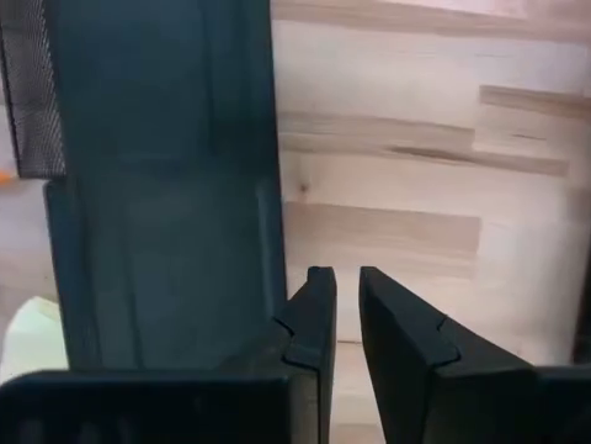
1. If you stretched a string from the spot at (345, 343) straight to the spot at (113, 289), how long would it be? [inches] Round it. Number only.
6
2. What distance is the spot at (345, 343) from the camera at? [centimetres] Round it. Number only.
28
